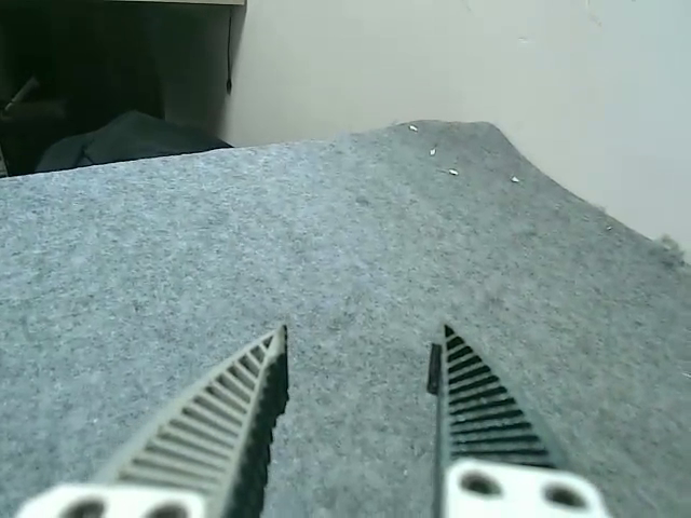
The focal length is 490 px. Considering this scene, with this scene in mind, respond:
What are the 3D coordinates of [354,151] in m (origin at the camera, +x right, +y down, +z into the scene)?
(0.009, -0.091, 0.399)

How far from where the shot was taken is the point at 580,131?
45.3cm

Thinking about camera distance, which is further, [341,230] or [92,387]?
[341,230]

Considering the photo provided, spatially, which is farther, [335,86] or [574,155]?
[335,86]

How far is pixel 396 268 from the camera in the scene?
0.31 meters

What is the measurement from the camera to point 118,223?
0.943 feet

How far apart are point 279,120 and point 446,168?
41.8cm

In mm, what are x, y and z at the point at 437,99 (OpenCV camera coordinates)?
(105, -181, 542)

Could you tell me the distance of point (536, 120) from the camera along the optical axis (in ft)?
1.57

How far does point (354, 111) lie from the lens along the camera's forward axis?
0.64 metres

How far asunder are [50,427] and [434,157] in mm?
334

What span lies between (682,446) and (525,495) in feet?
0.80

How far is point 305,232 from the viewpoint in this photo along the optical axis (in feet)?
1.04

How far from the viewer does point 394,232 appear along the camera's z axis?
0.34 metres

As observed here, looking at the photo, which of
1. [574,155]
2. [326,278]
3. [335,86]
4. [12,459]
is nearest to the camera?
[12,459]

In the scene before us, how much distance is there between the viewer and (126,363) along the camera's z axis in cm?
22.7

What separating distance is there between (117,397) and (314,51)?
0.56 metres

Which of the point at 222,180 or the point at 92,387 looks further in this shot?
the point at 222,180

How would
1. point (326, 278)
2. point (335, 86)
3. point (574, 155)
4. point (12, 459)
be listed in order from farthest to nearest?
point (335, 86) → point (574, 155) → point (326, 278) → point (12, 459)

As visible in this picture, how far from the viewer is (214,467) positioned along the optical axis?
0.270 ft

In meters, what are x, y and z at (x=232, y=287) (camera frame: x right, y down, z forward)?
(-0.062, 0.014, 0.271)

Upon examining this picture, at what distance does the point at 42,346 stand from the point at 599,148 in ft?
1.49

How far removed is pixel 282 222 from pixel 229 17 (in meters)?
0.56
